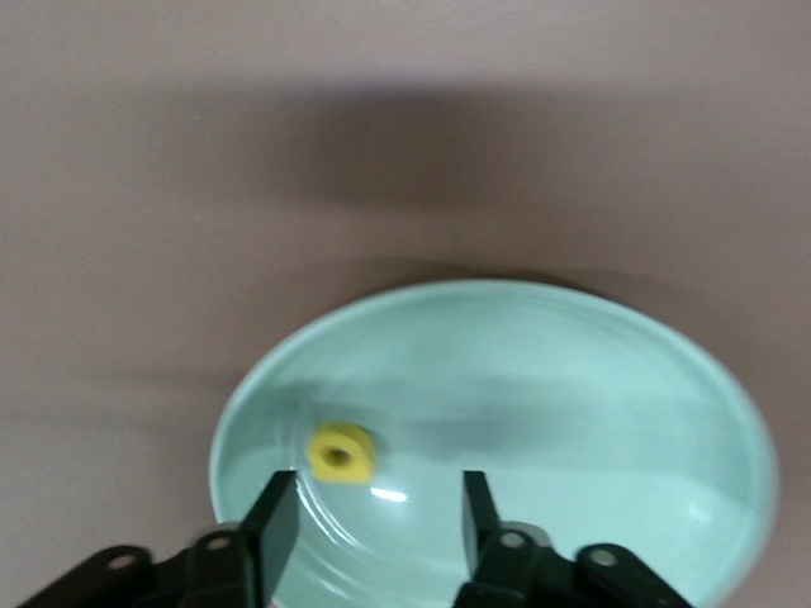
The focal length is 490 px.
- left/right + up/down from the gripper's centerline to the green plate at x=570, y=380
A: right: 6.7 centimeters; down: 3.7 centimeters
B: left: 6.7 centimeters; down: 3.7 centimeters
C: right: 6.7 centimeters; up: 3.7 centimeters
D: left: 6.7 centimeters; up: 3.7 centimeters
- C
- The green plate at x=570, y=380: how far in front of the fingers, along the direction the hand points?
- 1.1 centimeters.
